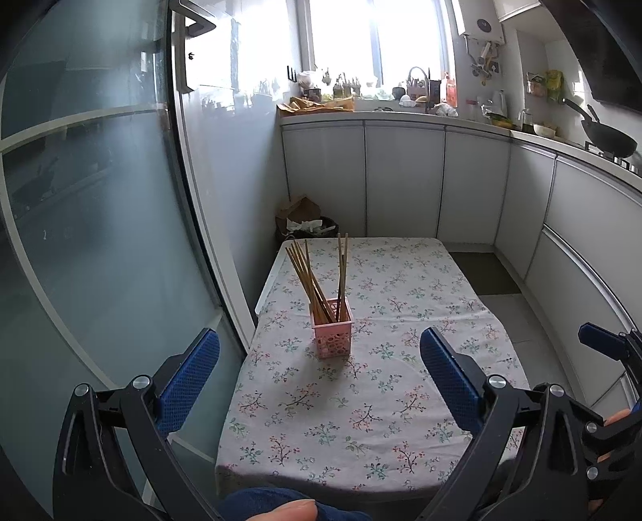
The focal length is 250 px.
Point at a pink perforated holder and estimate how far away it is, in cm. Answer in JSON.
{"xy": [333, 339], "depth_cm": 45.7}
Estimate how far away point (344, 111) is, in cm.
100.2
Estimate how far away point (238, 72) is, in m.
0.61
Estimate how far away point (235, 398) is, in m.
0.40
